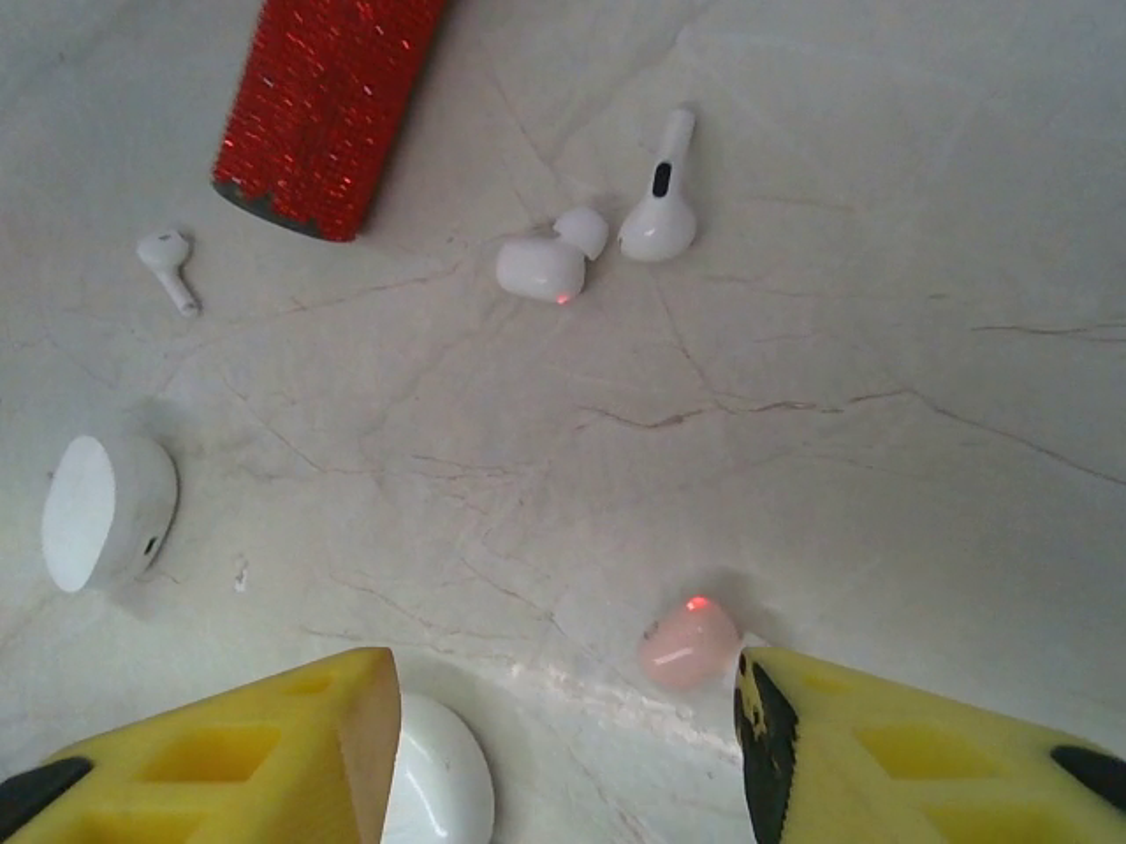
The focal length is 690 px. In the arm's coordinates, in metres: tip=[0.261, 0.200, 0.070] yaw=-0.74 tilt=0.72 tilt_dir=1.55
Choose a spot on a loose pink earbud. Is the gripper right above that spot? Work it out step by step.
Loose pink earbud: pixel (690, 640)
Where the gripper would land: (696, 611)
Gap right in the picture: about -0.001 m
Gap up in the picture: about -0.006 m
Picture right, in the arm's axes = (cos(yaw), sin(yaw)) = (cos(-0.74), sin(-0.74)) = (0.738, -0.674)
Picture up, in the arm's axes = (-sin(yaw), cos(yaw)) = (0.674, 0.738)
Move = gap right * picture right + gap up * picture up = -0.001 * (0.738, -0.674) + (-0.006) * (0.674, 0.738) = (-0.005, -0.004) m
Target = tip + move = (0.261, 0.200) + (-0.005, -0.004) = (0.256, 0.196) m
Length of the move = sqrt((-0.005)^2 + (-0.004)^2) = 0.006 m
Lined up (within 0.02 m)? 0.006 < 0.02, so yes
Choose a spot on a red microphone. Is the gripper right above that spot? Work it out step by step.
Red microphone: pixel (326, 106)
Where the gripper would land: (696, 611)
Gap right in the picture: about -0.081 m
Gap up in the picture: about 0.116 m
Picture right, in the arm's axes = (cos(yaw), sin(yaw)) = (cos(-0.74), sin(-0.74)) = (0.738, -0.674)
Picture up, in the arm's axes = (-sin(yaw), cos(yaw)) = (0.674, 0.738)
Move = gap right * picture right + gap up * picture up = -0.081 * (0.738, -0.674) + 0.116 * (0.674, 0.738) = (0.018, 0.140) m
Target = tip + move = (0.261, 0.200) + (0.018, 0.140) = (0.279, 0.340) m
Length of the move = sqrt(0.018^2 + 0.140^2) = 0.141 m
Lined up (within 0.02 m)? 0.141 >= 0.02, so no
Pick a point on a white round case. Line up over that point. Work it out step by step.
White round case: pixel (431, 774)
Where the gripper would land: (696, 611)
Gap right in the picture: about -0.062 m
Gap up in the picture: about -0.043 m
Picture right, in the arm's axes = (cos(yaw), sin(yaw)) = (cos(-0.74), sin(-0.74)) = (0.738, -0.674)
Picture up, in the arm's axes = (-sin(yaw), cos(yaw)) = (0.674, 0.738)
Move = gap right * picture right + gap up * picture up = -0.062 * (0.738, -0.674) + (-0.043) * (0.674, 0.738) = (-0.075, 0.010) m
Target = tip + move = (0.261, 0.200) + (-0.075, 0.010) = (0.186, 0.210) m
Length of the move = sqrt((-0.075)^2 + 0.010^2) = 0.076 m
Lined up before moving (within 0.02 m)? 0.076 >= 0.02, so no
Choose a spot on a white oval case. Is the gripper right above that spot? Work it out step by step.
White oval case: pixel (106, 510)
Where the gripper would land: (696, 611)
Gap right in the picture: about -0.195 m
Gap up in the picture: about 0.015 m
Picture right, in the arm's axes = (cos(yaw), sin(yaw)) = (cos(-0.74), sin(-0.74)) = (0.738, -0.674)
Picture up, in the arm's axes = (-sin(yaw), cos(yaw)) = (0.674, 0.738)
Move = gap right * picture right + gap up * picture up = -0.195 * (0.738, -0.674) + 0.015 * (0.674, 0.738) = (-0.134, 0.143) m
Target = tip + move = (0.261, 0.200) + (-0.134, 0.143) = (0.127, 0.343) m
Length of the move = sqrt((-0.134)^2 + 0.143^2) = 0.196 m
Lined up (within 0.02 m)? 0.196 >= 0.02, so no
